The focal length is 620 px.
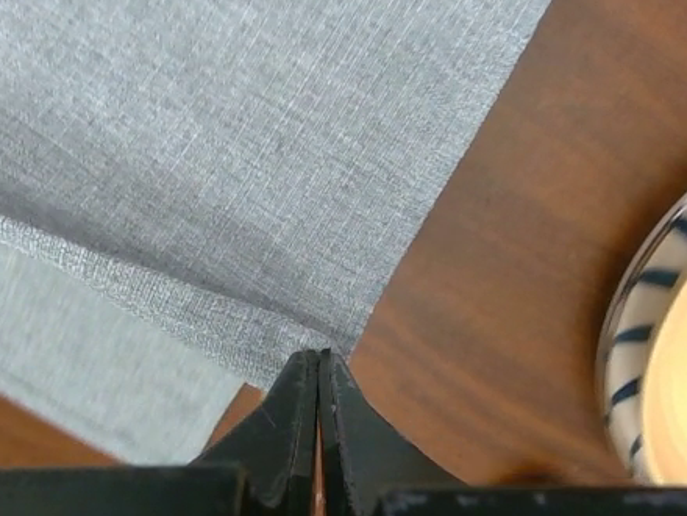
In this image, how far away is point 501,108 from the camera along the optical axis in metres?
0.235

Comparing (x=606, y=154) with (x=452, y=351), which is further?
(x=452, y=351)

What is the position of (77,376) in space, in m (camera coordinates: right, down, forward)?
(-0.121, 0.053, 0.272)

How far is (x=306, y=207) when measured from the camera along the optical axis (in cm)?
22.1

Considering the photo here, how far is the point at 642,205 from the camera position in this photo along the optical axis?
248mm

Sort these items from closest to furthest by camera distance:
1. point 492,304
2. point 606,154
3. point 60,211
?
point 60,211 → point 606,154 → point 492,304

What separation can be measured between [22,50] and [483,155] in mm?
170

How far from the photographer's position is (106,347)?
0.267 meters

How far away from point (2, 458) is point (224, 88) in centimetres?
21.2

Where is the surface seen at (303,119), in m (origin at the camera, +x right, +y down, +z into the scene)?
(-0.014, -0.049, 0.220)

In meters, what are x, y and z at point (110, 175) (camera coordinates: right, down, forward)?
(-0.082, -0.029, 0.214)

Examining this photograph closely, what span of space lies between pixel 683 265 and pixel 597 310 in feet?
0.124

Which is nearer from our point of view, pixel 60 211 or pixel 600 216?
pixel 60 211

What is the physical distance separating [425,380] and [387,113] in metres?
0.120

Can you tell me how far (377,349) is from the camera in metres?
0.268

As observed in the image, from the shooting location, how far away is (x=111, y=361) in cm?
26.9

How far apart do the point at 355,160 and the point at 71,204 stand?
0.332ft

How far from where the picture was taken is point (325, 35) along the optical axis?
0.214 meters

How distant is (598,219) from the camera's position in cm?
24.9

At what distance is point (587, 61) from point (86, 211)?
18.8 centimetres

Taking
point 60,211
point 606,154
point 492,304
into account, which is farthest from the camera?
point 492,304

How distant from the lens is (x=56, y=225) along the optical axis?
21.3cm

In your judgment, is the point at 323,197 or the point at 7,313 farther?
the point at 7,313
